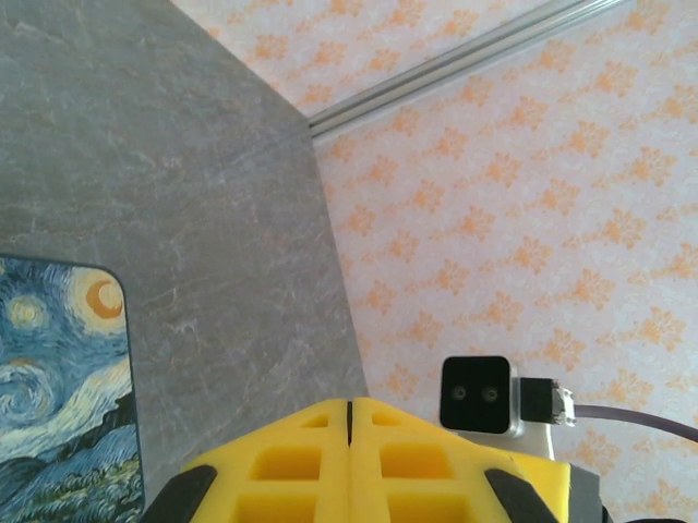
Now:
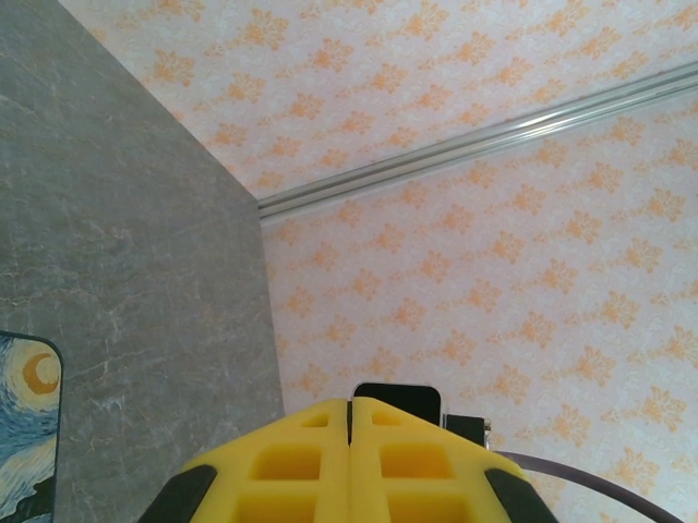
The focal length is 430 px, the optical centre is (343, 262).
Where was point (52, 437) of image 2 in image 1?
[125, 358]
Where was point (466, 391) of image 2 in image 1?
[541, 299]
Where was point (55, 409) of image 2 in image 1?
[123, 331]
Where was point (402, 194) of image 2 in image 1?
[463, 92]
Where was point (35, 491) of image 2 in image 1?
[117, 405]
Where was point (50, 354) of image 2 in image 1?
[110, 281]
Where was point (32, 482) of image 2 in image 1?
[113, 397]
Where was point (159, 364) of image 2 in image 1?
[226, 288]
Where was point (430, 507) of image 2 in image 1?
on the gripper
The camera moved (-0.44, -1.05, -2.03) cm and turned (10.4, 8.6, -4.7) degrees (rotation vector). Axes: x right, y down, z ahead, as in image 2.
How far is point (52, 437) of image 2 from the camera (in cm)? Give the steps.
Match in image 1: (125, 358)
Lens distortion: small
With the camera's turn undone = (125, 358) rotated by (-10.4, -8.6, 4.7) degrees = (7, 434)
Disparity in x = 7 - 52 = -45 px
Pixels from centre = 7 - 343 = -336 px
Depth = (focal length · move right - pixels from centre · move ahead) / disparity = (430 · (-0.44) - (-336) · (-2.03)) / (-45) = (-189.2 - 682.08) / (-45) = -871.28 / (-45) = 19.4 cm
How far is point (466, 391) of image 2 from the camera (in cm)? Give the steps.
Match in image 1: (541, 299)
Lens distortion: small
With the camera's turn undone = (541, 299) rotated by (-10.4, -8.6, 4.7) degrees = (466, 389)
Disparity in y = 389 - 391 = -2 px, too small to triangulate
Depth ≈ 66.0 cm
